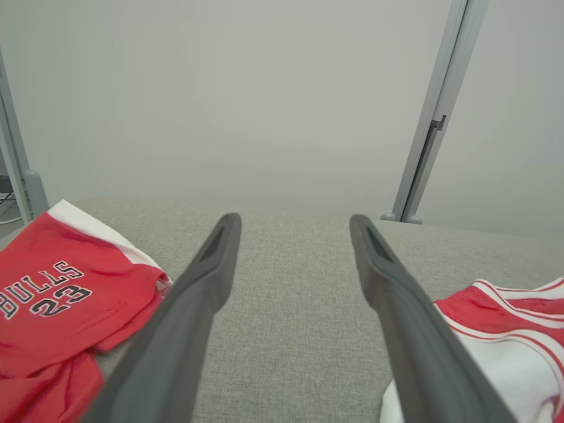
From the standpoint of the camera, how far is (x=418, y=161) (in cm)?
68.5

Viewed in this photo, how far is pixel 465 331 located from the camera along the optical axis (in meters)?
0.24

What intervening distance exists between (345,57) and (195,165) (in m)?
0.44

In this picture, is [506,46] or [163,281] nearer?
[163,281]

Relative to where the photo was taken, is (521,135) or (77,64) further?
(77,64)

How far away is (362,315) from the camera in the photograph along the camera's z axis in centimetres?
26.2

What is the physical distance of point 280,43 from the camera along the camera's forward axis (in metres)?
0.60

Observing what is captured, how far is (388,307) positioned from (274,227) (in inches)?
13.20

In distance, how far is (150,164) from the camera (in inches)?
30.20

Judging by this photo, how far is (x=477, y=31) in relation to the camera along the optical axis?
1.763 feet

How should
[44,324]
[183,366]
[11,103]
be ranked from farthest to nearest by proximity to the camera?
1. [11,103]
2. [44,324]
3. [183,366]

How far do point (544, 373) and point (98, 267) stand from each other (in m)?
0.35

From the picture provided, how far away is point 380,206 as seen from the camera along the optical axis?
2.452 feet

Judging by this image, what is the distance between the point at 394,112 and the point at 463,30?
0.21 meters

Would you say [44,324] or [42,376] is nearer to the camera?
[42,376]

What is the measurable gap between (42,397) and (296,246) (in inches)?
9.99

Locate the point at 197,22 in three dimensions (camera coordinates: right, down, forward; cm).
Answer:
(-17.7, -39.7, 59.9)

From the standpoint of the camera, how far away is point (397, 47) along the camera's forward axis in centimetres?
57.2

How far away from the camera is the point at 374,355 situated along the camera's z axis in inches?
8.97

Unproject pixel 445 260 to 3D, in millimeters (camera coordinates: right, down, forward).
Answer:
(206, 62, 349)

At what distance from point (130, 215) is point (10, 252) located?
0.14 metres

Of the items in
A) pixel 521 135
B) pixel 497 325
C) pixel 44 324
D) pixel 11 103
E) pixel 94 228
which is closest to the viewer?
pixel 44 324

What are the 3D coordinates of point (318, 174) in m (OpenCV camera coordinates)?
(0.091, -0.094, 0.723)
